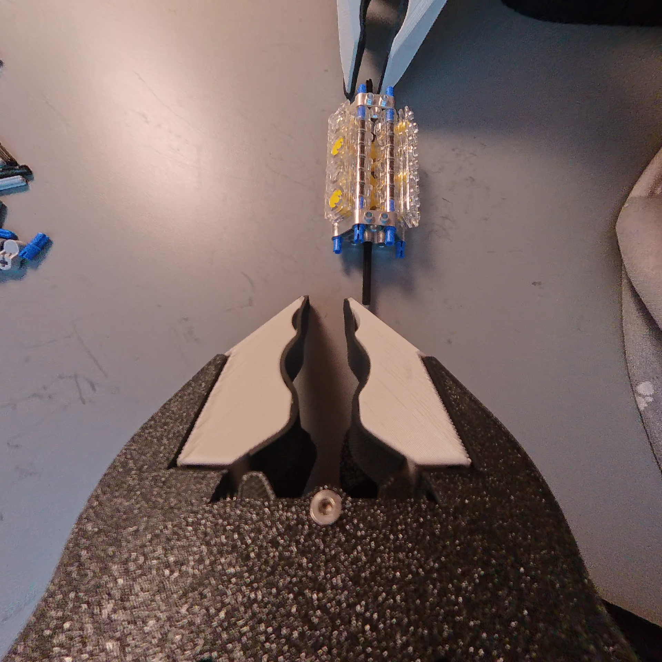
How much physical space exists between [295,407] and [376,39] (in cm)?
25.9

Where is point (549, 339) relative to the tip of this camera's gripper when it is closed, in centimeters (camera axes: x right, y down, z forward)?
(12.7, 1.9, 0.9)

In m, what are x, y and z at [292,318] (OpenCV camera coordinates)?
(-0.016, -0.005, 0.118)

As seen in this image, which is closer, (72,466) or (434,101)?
(72,466)

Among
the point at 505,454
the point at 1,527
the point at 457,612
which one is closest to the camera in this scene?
the point at 457,612

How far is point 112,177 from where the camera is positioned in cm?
16.1

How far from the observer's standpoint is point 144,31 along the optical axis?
0.596ft

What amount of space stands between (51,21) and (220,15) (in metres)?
0.105

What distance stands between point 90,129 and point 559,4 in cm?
33.5

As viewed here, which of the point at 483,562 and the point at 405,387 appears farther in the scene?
the point at 405,387

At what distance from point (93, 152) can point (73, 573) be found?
0.210m

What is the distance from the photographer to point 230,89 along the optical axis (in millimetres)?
179

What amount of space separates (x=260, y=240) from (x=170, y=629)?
0.155 meters

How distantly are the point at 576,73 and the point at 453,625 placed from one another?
1.071ft

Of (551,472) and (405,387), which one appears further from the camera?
(551,472)

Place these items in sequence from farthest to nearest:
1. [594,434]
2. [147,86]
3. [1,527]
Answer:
[147,86]
[594,434]
[1,527]

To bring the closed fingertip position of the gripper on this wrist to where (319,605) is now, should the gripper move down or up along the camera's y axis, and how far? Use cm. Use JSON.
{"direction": "down", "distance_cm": 5.5}

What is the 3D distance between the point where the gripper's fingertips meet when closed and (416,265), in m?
0.058

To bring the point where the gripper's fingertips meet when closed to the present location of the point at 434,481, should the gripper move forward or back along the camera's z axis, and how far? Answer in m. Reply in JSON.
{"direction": "back", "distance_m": 0.092}

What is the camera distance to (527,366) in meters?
0.158

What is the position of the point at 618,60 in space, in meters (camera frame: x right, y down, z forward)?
(0.217, -0.204, 0.209)

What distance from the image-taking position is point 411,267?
0.165m

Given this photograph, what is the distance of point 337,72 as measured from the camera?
0.188 m

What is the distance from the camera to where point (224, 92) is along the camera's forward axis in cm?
17.8

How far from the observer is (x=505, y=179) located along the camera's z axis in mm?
182

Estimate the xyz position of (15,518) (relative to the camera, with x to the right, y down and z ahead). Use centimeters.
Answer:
(-14.1, 8.4, 12.4)

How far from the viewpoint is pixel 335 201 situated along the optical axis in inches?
5.69
